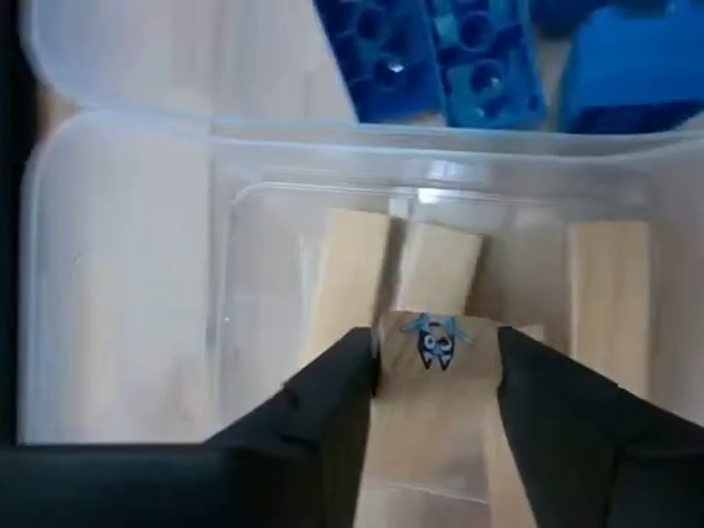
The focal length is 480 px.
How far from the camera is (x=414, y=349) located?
96 mm

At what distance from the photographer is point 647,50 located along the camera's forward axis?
10.5cm

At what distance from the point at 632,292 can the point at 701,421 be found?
0.06 m

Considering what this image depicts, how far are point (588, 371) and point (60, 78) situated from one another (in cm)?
26.4

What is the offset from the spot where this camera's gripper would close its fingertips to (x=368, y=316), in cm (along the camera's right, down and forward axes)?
(-1.2, -0.1, 7.0)

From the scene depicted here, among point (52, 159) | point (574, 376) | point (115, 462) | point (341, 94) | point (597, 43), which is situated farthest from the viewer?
point (52, 159)

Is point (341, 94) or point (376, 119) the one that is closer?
point (376, 119)

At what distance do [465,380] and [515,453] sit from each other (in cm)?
1.7

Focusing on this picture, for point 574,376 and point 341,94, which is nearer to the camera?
point 574,376

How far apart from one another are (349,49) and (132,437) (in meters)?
0.20

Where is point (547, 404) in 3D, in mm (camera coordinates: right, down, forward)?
(32, 23, 75)

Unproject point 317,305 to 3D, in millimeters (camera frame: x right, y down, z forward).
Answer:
(-13, 16, 184)

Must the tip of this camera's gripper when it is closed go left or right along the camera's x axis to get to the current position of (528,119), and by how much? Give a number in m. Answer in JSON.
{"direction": "right", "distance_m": 0.037}

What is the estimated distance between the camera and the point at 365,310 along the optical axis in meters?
0.18

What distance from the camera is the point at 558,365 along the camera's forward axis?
0.263ft

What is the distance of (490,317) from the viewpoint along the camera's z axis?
7.21 inches

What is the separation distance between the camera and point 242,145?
21.1 cm

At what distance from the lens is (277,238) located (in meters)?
0.21

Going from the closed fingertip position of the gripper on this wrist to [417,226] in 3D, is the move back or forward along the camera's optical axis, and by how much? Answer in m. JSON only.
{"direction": "forward", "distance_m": 0.064}

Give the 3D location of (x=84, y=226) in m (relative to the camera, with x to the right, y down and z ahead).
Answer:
(-0.128, -0.018, 0.238)

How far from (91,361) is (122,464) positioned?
0.23 m

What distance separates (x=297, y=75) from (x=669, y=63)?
14.3cm

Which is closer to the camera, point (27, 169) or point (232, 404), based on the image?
point (232, 404)

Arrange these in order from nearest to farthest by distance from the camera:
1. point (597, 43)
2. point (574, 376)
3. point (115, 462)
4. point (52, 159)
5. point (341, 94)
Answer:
point (115, 462)
point (574, 376)
point (597, 43)
point (341, 94)
point (52, 159)

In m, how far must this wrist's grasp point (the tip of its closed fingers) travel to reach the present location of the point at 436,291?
0.06

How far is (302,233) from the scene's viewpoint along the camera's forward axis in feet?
0.67

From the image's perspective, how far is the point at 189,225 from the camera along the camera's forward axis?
0.22m
